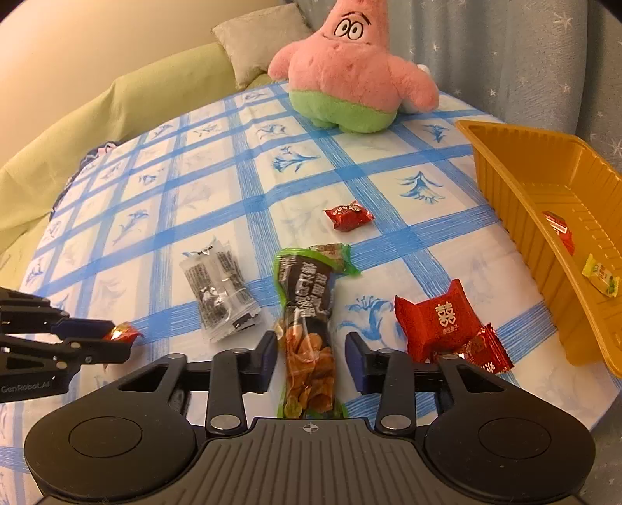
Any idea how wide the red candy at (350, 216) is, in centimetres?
about 2.1 cm

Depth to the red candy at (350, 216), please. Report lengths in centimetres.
about 24.2 cm

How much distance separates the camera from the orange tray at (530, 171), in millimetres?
about 257 mm

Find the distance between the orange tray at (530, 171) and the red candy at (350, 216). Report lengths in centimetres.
about 23.8 cm

